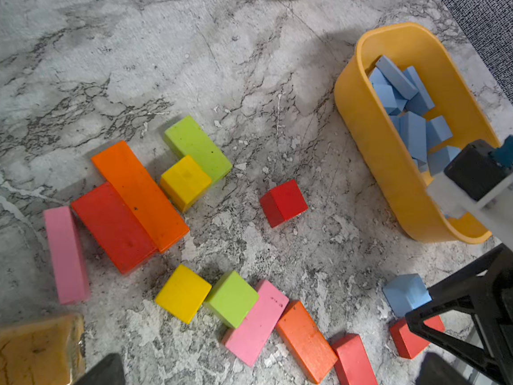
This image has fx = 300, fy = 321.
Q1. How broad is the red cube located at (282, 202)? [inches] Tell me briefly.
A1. About 1.5 inches across.

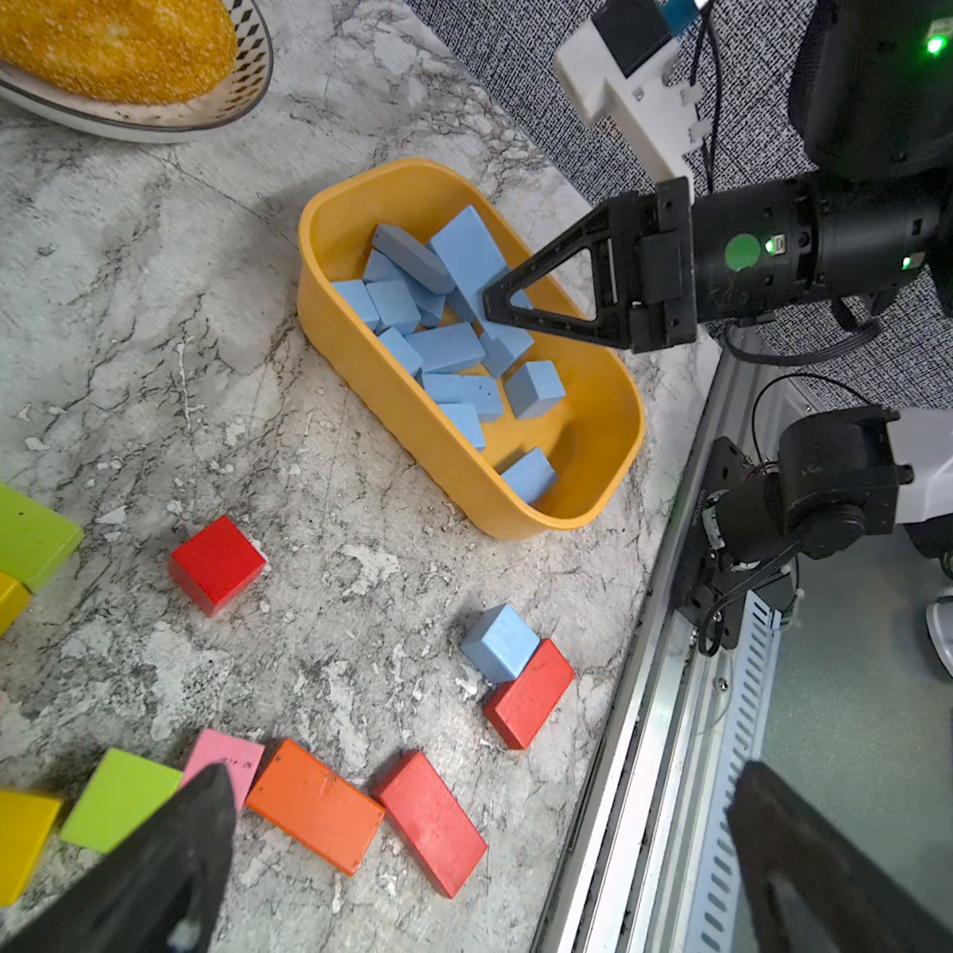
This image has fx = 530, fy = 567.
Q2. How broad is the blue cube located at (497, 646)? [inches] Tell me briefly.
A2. About 1.4 inches across.

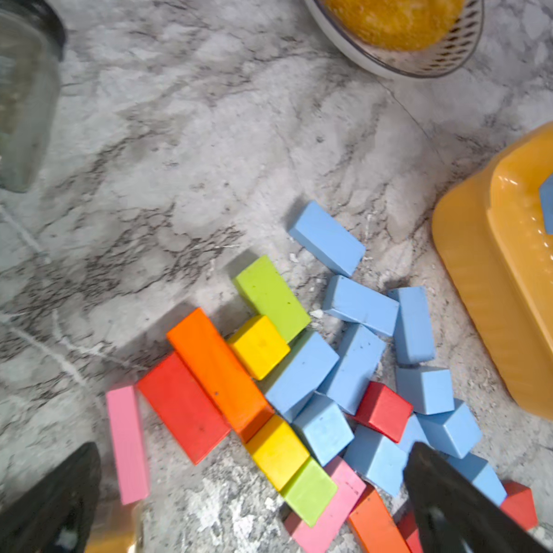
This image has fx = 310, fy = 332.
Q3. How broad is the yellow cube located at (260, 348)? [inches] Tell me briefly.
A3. About 1.2 inches across.

